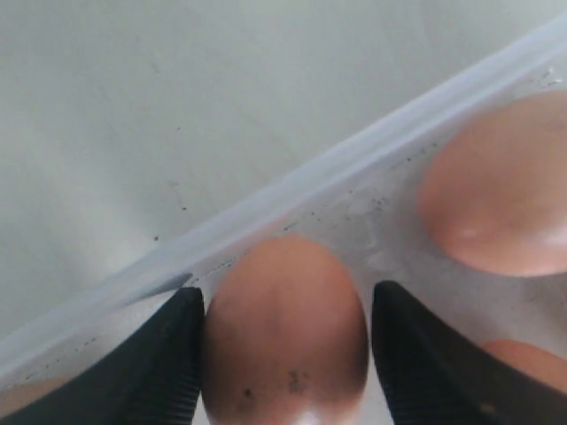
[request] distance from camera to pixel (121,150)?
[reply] 0.148 meters
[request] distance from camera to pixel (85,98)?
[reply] 0.150 meters
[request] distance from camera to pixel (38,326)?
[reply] 0.147 meters
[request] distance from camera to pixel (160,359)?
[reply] 0.083 meters
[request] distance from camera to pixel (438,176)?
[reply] 0.109 meters
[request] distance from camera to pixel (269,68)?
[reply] 0.146 meters
